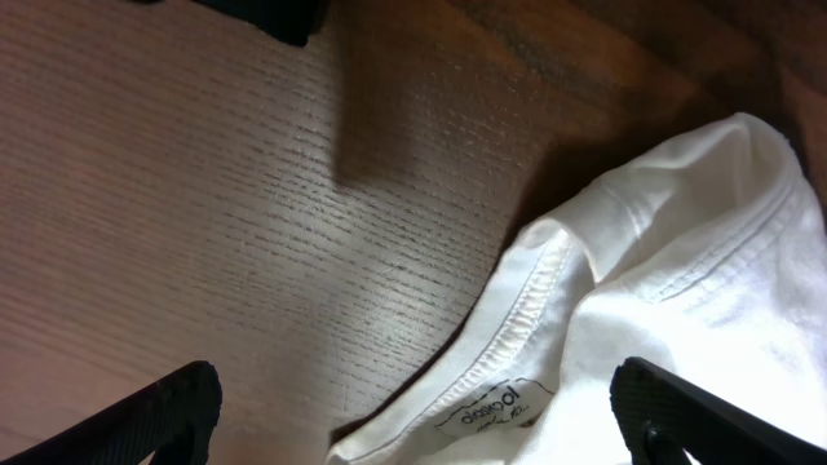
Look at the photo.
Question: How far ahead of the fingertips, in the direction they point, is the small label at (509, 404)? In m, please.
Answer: Estimated 0.053 metres.

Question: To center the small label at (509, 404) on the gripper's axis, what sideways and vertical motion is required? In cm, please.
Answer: Move 3.9 centimetres to the right and 6.7 centimetres down.

